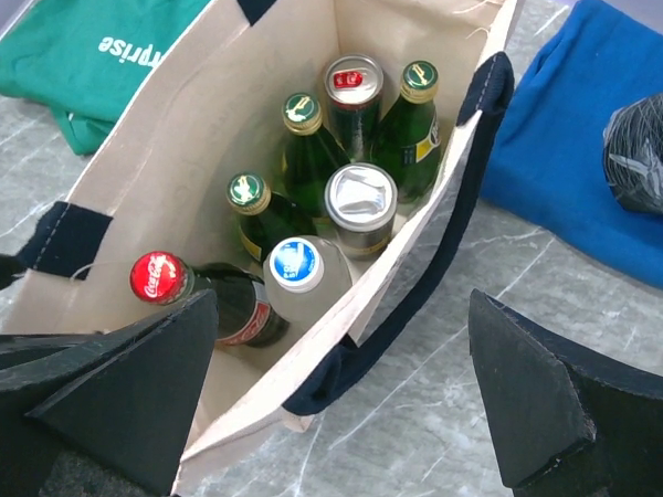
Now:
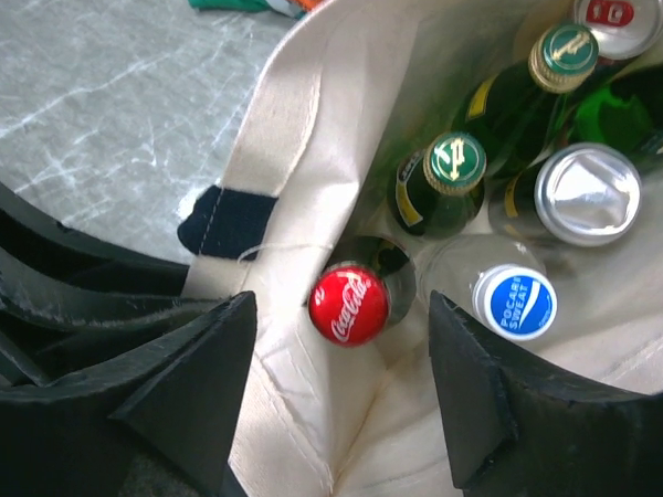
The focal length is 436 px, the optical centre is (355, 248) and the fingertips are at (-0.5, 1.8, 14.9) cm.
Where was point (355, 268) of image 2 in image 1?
[156, 251]
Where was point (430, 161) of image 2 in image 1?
[229, 194]
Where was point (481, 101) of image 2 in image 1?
[284, 160]
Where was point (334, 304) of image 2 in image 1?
[143, 275]
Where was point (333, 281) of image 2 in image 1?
[142, 262]
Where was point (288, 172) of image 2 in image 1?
[123, 196]
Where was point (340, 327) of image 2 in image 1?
[150, 288]
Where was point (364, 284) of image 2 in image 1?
[161, 258]
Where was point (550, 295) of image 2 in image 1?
[312, 250]
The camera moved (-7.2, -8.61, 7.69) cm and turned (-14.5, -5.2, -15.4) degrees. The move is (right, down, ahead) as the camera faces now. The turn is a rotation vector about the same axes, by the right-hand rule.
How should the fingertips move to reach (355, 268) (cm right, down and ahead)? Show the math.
Match in image 1: (156, 251)
Lens distortion: small
Without the rotation = (156, 251) rotated by (14.5, 5.2, 15.4) degrees = (215, 93)
Parallax in y = 93 − 268 = -175 px
Pixels from centre = 93 − 248 = -155 px
Depth = (focal length × move down − pixels from centre × move ahead) ÷ parallax = (436 × (-8.61) − (-155) × 7.69) ÷ (-175) = (-3753.96 − (-1191.95)) ÷ (-175) = -2562.01 ÷ (-175) = 14.6 cm
Right of the camera = (x − centre x) × depth ÷ focal length = (355 − 355) × 14.6 ÷ 436 = 0.0 cm
Down from the camera = (y − centre y) × depth ÷ focal length = (268 − 248) × 14.6 ÷ 436 = 0.7 cm
From the fingertips = (right, down, depth) − fingertips = (0.0, 0.7, 14.6) − (-0.5, 1.8, 14.9) = (0.5, -1.1, -0.3) cm
Is that point where the fingertips would close? maybe
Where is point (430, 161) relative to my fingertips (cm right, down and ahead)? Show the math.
Match in image 1: (229, 194)
Lens distortion: small
Without the rotation = (229, 194) rotated by (14.5, 5.2, 15.4) degrees = (298, 50)
Parallax in x = 298 − 430 = -132 px
Pixels from centre = 298 − 355 = -57 px
Depth = (focal length × move right − pixels from centre × move ahead) ÷ parallax = (436 × (-7.2) − (-57) × 7.69) ÷ (-132) = (-3139.2 − (-438.33)) ÷ (-132) = -2700.87 ÷ (-132) = 20.5 cm
Right of the camera = (x − centre x) × depth ÷ focal length = (430 − 355) × 20.5 ÷ 436 = 3.5 cm
Down from the camera = (y − centre y) × depth ÷ focal length = (161 − 248) × 20.5 ÷ 436 = -4.1 cm
From the fingertips = (right, down, depth) − fingertips = (3.5, -4.1, 20.5) − (-0.5, 1.8, 14.9) = (4.0, -5.9, 5.6) cm
Is that point where the fingertips would close? no
